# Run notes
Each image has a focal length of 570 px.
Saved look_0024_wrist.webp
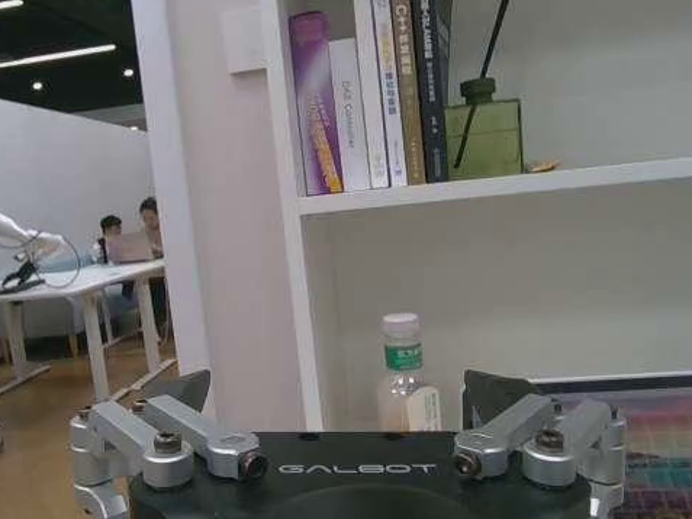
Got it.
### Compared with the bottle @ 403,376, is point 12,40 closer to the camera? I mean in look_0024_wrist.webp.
No.

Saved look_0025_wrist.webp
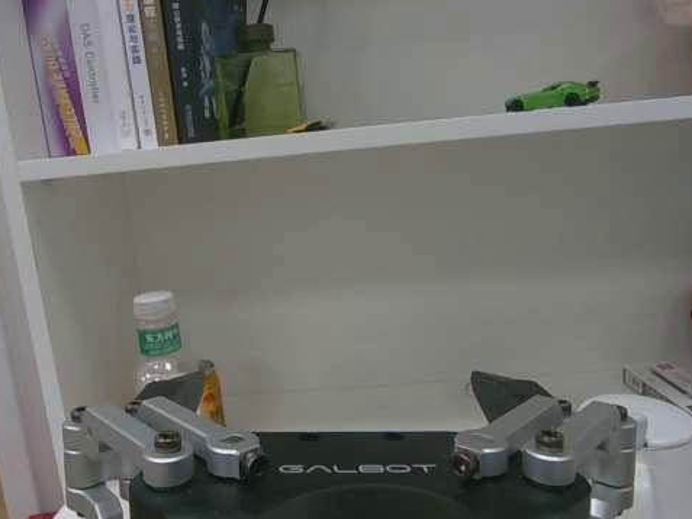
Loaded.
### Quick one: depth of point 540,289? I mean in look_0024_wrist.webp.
82.7 centimeters.

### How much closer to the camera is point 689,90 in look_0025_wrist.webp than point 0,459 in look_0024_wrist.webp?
196.5 centimeters.

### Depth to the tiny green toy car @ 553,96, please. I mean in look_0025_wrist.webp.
52.9 centimeters.

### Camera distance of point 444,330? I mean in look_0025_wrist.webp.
77.9 centimeters.

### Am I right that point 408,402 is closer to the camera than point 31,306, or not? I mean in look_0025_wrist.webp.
No.

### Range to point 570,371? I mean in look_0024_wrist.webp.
83.7 centimeters.

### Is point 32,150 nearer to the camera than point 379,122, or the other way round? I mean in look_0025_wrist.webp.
Point 32,150.

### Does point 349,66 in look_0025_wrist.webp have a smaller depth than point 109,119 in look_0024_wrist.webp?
Yes.

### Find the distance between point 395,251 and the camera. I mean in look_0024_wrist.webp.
83.9 centimeters.

